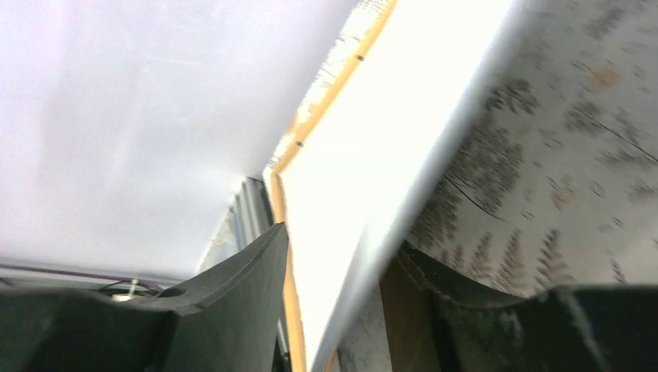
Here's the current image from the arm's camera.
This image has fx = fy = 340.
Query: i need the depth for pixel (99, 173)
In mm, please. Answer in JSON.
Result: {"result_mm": 522}
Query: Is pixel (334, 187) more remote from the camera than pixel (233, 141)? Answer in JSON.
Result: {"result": false}
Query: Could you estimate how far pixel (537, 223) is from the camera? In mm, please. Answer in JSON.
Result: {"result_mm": 183}
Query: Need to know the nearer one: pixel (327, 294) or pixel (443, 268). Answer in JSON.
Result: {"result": "pixel (443, 268)"}
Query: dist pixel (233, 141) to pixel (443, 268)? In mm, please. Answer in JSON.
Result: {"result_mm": 517}
